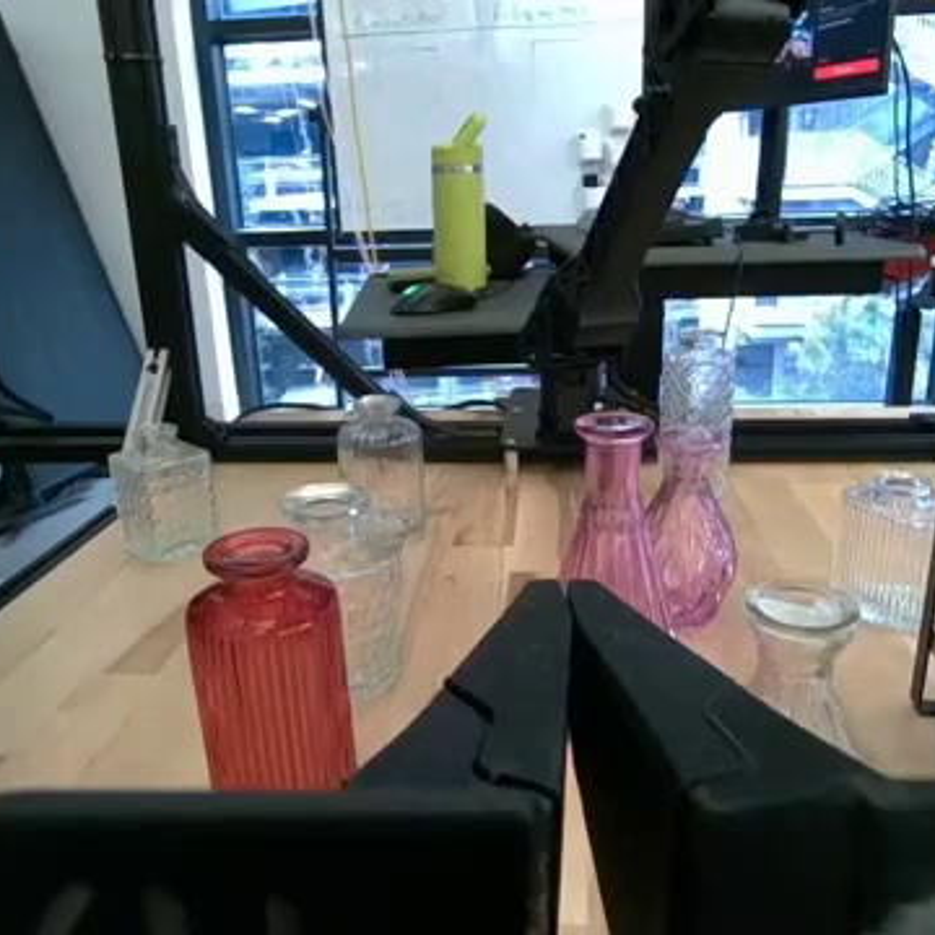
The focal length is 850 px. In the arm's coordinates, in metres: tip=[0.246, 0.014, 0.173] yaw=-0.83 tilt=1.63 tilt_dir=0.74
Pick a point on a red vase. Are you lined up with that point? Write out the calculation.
Red vase: pixel (261, 622)
Spot straight below the gripper: below the image
Error right in the image: about -0.088 m
Error up in the image: about 0.147 m
Image right, in the arm's axes = (cos(yaw), sin(yaw)) = (cos(-0.83), sin(-0.83)) = (0.675, -0.738)
Image up, in the arm's axes = (-sin(yaw), cos(yaw)) = (0.738, 0.675)
Move = error right * image right + error up * image up = -0.088 * (0.675, -0.738) + 0.147 * (0.738, 0.675) = (0.049, 0.164) m
Target = tip + move = (0.246, 0.014) + (0.049, 0.164) = (0.295, 0.178) m
Distance to move = sqrt(0.049^2 + 0.164^2) = 0.171 m
Lined up (within 0.02 m)? 0.171 >= 0.02, so no
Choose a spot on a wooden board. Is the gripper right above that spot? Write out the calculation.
Wooden board: pixel (53, 702)
Spot straight below the gripper: below the image
Error right in the image: about -0.241 m
Error up in the image: about 0.274 m
Image right, in the arm's axes = (cos(yaw), sin(yaw)) = (cos(-0.83), sin(-0.83)) = (0.675, -0.738)
Image up, in the arm's axes = (-sin(yaw), cos(yaw)) = (0.738, 0.675)
Move = error right * image right + error up * image up = -0.241 * (0.675, -0.738) + 0.274 * (0.738, 0.675) = (0.040, 0.363) m
Target = tip + move = (0.246, 0.014) + (0.040, 0.363) = (0.286, 0.377) m
Distance to move = sqrt(0.040^2 + 0.363^2) = 0.365 m
Lined up (within 0.02 m)? 0.365 >= 0.02, so no
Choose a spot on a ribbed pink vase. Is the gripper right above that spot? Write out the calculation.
Ribbed pink vase: pixel (609, 557)
Spot straight below the gripper: below the image
Error right in the image: about 0.039 m
Error up in the image: about 0.256 m
Image right, in the arm's axes = (cos(yaw), sin(yaw)) = (cos(-0.83), sin(-0.83)) = (0.675, -0.738)
Image up, in the arm's axes = (-sin(yaw), cos(yaw)) = (0.738, 0.675)
Move = error right * image right + error up * image up = 0.039 * (0.675, -0.738) + 0.256 * (0.738, 0.675) = (0.215, 0.144) m
Target = tip + move = (0.246, 0.014) + (0.215, 0.144) = (0.461, 0.158) m
Distance to move = sqrt(0.215^2 + 0.144^2) = 0.259 m
Lined up (within 0.02 m)? 0.259 >= 0.02, so no
